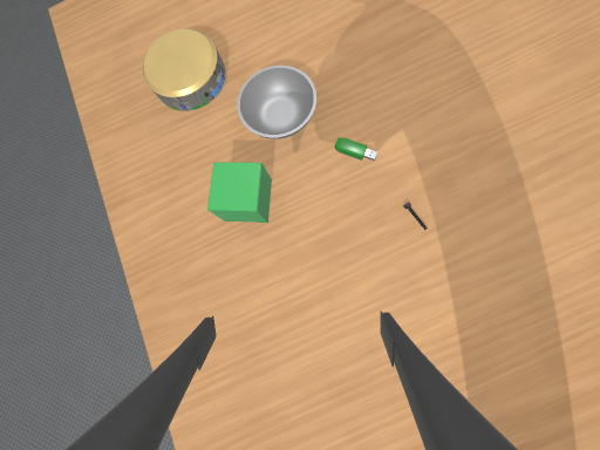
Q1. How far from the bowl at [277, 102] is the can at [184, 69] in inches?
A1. around 4.0 inches

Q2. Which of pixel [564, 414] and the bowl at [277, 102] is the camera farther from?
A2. the bowl at [277, 102]

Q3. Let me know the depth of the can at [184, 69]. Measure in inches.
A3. around 13.4 inches

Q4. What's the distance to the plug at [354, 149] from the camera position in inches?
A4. around 12.7 inches

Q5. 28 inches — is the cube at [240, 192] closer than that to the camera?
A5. yes

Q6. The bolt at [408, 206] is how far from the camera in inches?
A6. around 12.1 inches

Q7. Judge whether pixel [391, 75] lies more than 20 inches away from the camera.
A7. no

